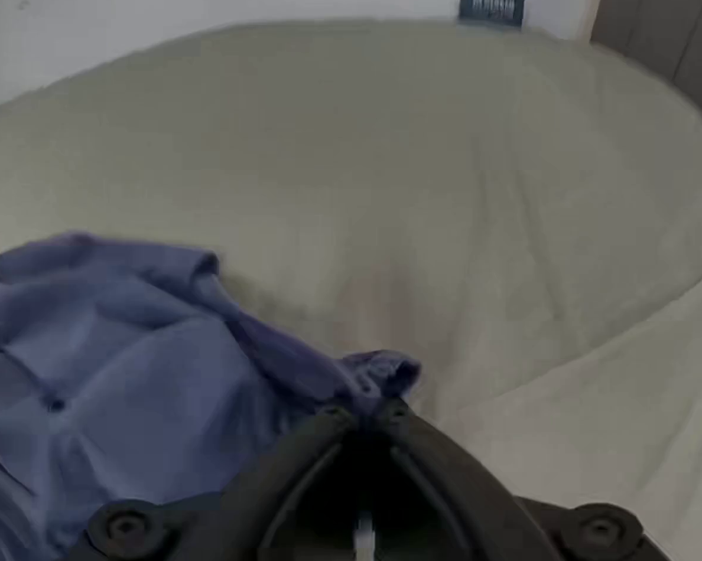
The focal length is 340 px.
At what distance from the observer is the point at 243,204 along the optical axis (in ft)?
0.889

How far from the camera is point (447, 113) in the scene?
1.213 ft

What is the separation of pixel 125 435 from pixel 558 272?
32.3cm

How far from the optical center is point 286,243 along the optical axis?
248 millimetres

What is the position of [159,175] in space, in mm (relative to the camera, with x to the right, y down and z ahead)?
(-195, -101, 294)

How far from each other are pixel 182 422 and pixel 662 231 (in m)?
0.457

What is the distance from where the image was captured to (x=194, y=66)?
0.493 meters

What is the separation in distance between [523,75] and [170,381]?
2.243ft

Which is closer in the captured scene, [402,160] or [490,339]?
[490,339]

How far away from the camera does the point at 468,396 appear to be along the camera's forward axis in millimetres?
188

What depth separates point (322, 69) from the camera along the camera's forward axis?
45.8 cm

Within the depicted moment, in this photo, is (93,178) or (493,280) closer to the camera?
(493,280)

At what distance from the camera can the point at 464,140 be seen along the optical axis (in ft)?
1.091

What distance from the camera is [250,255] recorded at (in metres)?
0.241

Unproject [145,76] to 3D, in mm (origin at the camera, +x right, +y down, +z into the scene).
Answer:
(-403, -376, 486)

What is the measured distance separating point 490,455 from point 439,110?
1.246ft

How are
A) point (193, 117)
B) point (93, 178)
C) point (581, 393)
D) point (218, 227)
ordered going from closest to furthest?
1. point (581, 393)
2. point (218, 227)
3. point (93, 178)
4. point (193, 117)

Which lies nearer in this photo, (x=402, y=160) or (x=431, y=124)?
(x=402, y=160)

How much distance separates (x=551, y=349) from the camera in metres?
0.201

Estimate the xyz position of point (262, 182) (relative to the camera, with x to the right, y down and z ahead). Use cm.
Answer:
(-8.1, -8.7, 28.7)

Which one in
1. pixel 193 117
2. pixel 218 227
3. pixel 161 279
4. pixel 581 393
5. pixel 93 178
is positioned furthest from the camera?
pixel 193 117

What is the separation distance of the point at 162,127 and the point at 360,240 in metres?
0.310

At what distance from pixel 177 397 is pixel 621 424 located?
284 millimetres
